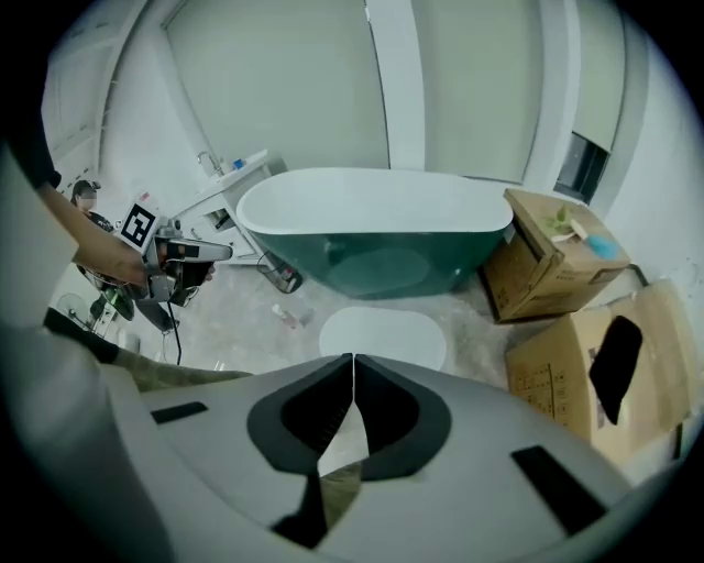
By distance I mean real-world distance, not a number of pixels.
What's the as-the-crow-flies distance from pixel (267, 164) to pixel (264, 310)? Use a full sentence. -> Measured point to point, pixel (267, 164) and pixel (264, 310) are 121.4 centimeters apart.
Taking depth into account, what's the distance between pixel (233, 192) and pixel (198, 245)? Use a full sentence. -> The straight-line distance between pixel (233, 192) and pixel (198, 245) is 85.0 centimeters.
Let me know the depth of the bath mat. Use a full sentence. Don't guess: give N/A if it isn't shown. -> The camera sees the bath mat at a depth of 89.6 centimeters.
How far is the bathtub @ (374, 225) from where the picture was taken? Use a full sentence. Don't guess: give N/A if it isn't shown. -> The bathtub @ (374, 225) sits 55.2 centimeters from the camera.
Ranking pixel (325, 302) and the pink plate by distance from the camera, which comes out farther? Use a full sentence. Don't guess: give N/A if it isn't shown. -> N/A
